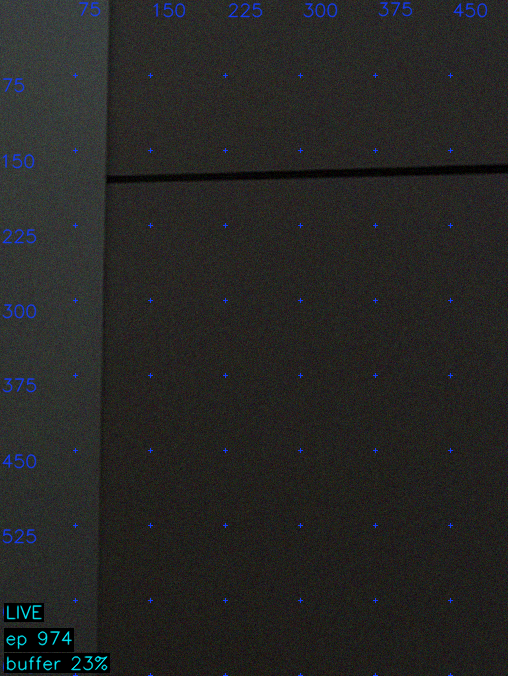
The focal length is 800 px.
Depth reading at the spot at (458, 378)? 37.7 cm
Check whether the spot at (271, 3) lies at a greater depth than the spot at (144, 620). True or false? false
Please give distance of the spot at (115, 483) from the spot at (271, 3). 29.1 cm
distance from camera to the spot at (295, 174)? 41.1 cm
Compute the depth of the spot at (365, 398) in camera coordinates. 40.1 cm
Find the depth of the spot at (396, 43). 37.8 cm
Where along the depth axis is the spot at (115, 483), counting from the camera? 48.6 cm
